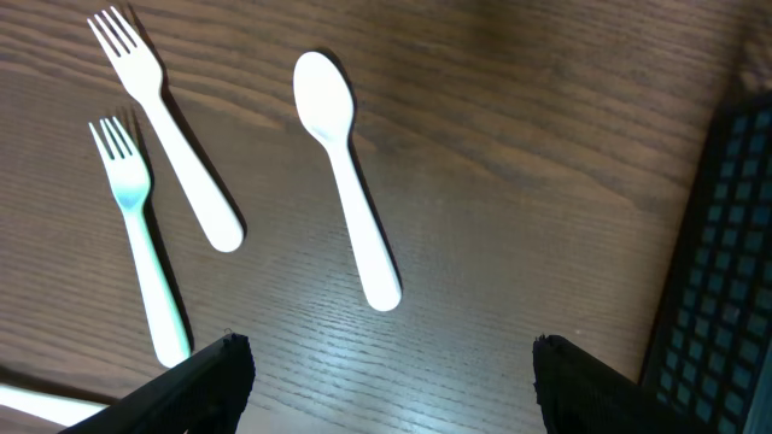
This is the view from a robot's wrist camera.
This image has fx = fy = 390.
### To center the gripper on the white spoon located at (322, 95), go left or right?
left

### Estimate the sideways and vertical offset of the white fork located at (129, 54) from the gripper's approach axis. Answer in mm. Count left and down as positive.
+160, -57

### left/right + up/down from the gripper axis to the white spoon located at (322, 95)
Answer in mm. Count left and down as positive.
+39, -35

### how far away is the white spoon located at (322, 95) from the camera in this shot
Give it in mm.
232

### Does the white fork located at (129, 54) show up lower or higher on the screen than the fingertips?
higher

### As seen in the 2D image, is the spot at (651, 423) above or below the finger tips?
below

